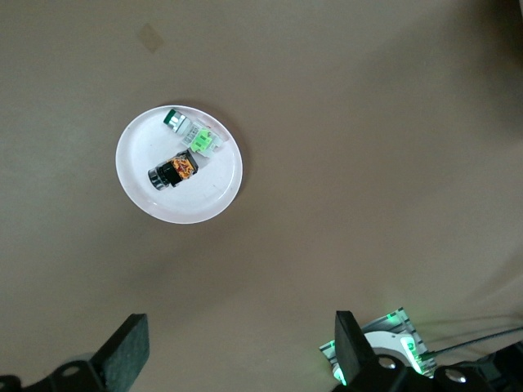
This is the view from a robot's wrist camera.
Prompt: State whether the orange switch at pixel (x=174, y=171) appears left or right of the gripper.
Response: left

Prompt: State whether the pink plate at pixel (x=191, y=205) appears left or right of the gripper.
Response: left

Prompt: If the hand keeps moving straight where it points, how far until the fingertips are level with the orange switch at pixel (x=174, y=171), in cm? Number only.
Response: 29.9

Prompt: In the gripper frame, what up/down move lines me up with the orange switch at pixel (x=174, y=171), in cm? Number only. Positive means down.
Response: -7.7

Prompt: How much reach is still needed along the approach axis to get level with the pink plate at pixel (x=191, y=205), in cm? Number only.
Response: 34.9

